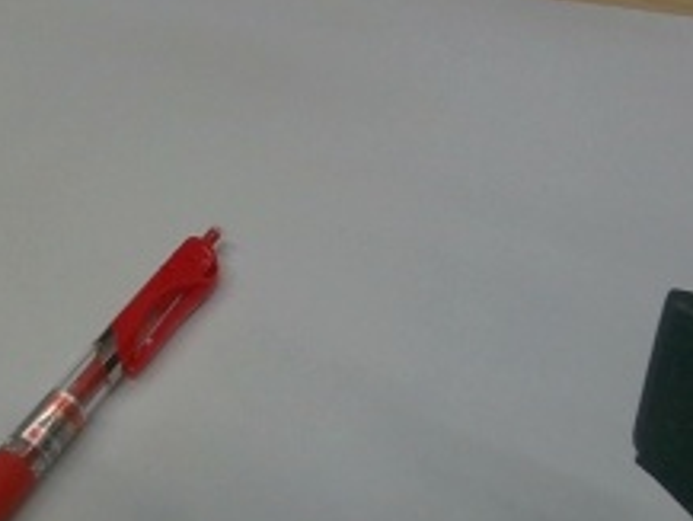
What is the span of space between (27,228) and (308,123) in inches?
4.70

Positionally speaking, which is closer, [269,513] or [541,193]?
[269,513]

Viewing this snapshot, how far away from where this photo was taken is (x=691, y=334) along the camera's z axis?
8.5 cm

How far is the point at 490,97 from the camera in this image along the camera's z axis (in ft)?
1.002

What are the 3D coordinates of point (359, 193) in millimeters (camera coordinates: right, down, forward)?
(3, -23, 249)

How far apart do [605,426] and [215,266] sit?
0.111 m

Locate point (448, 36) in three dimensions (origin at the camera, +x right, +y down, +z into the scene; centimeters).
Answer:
(4.7, -10.8, 34.9)

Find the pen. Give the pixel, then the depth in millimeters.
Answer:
[62, 410], 158 millimeters

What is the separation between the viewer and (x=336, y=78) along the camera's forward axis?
31.4cm

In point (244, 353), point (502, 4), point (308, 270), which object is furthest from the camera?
point (502, 4)

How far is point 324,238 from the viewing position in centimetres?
22.8

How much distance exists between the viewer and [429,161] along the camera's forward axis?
26.7cm

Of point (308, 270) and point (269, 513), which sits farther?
point (308, 270)

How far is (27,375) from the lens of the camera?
175 millimetres

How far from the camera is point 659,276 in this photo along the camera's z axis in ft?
0.744

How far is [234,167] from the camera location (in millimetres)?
256

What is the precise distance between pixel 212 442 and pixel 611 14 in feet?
1.028

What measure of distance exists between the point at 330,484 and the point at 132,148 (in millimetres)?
160
